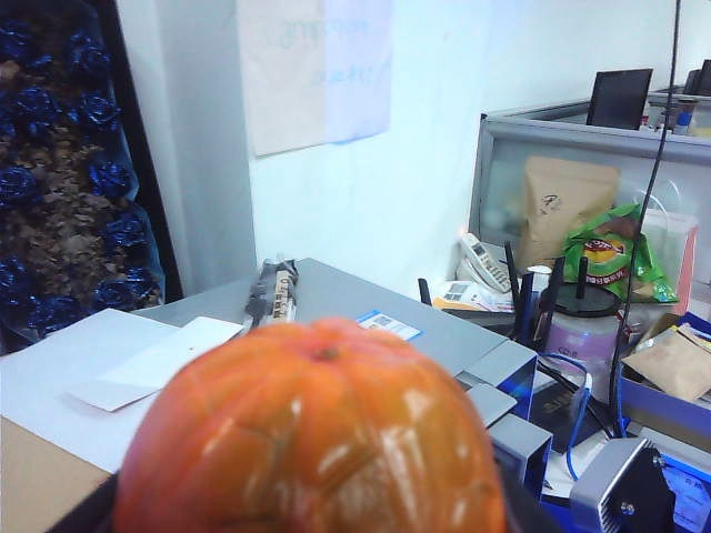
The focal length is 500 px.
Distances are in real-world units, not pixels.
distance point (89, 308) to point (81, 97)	0.248 metres
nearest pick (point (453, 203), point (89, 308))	point (89, 308)
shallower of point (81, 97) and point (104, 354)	point (104, 354)
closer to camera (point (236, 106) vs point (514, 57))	point (236, 106)
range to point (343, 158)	0.804 metres
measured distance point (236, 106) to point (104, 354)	0.366 metres
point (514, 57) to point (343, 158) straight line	0.725 metres
